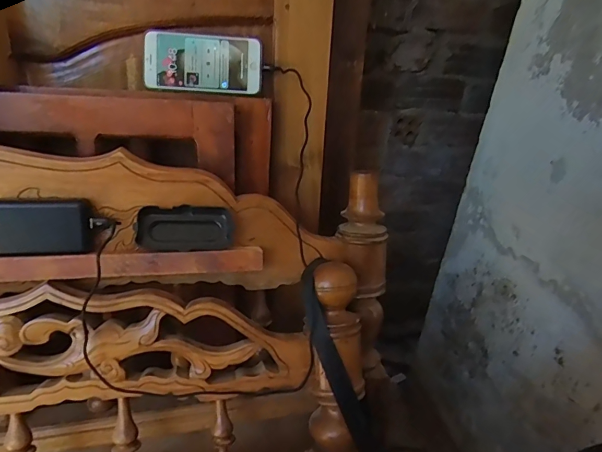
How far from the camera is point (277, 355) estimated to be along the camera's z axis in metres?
0.500

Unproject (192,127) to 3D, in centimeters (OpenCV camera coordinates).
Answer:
(-13.8, -12.5, 51.0)

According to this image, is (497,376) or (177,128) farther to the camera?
(497,376)

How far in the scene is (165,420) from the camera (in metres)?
0.557

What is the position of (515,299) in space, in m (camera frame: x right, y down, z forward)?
(0.340, 0.116, 0.646)

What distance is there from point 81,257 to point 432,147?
0.937 meters

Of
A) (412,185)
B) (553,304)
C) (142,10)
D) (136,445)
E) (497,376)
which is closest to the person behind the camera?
(136,445)

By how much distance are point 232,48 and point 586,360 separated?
0.626 meters

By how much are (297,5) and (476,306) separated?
0.588 m

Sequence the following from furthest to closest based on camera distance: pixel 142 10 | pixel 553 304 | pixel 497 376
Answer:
pixel 497 376 → pixel 553 304 → pixel 142 10

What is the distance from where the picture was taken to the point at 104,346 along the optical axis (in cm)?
45.0

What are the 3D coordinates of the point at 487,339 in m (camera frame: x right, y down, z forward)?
(0.330, 0.200, 0.719)

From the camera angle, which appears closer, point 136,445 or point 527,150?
point 136,445

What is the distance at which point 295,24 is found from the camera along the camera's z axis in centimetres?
54.8

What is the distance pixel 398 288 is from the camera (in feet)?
4.447

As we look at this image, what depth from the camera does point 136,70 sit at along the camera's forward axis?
0.548m

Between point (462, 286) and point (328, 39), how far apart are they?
51.5 centimetres

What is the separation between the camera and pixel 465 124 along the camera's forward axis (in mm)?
1088

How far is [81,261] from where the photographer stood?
44.9 cm

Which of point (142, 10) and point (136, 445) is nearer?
point (136, 445)

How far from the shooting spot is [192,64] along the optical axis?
541 millimetres

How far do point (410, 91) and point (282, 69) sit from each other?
2.104 feet

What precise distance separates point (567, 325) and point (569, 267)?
0.078m
